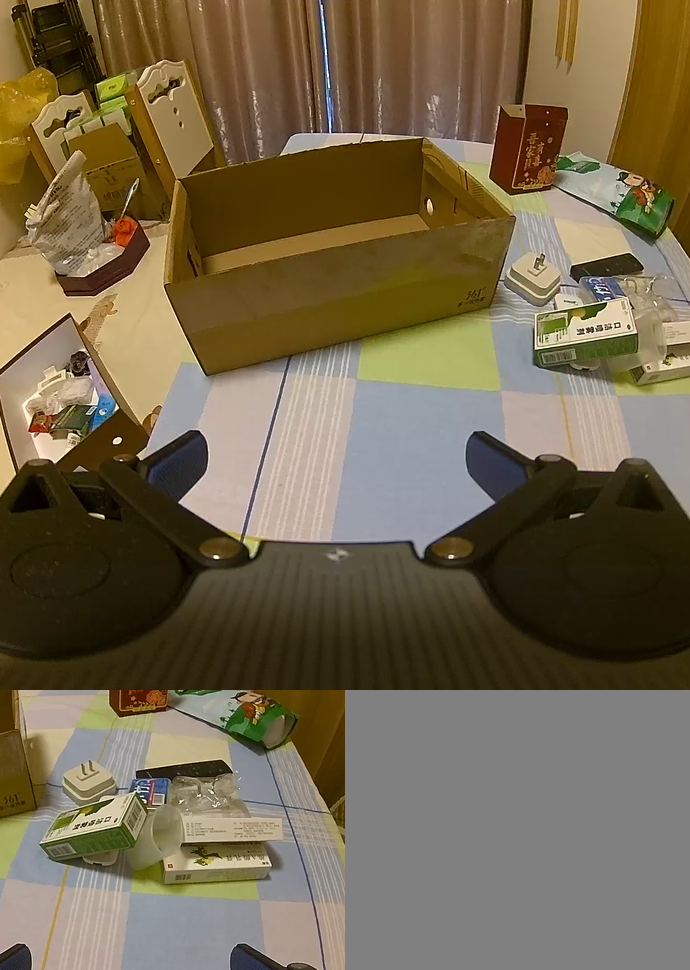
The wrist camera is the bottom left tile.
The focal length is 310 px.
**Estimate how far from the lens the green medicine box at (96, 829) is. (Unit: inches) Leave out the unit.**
12.0

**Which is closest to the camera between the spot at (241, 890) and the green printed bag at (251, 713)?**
spot at (241, 890)

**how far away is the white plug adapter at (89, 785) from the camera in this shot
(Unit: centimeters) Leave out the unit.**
41.7

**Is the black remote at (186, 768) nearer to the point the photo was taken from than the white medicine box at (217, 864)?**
no

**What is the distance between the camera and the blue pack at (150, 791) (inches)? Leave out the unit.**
15.5

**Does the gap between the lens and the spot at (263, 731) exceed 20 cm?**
yes

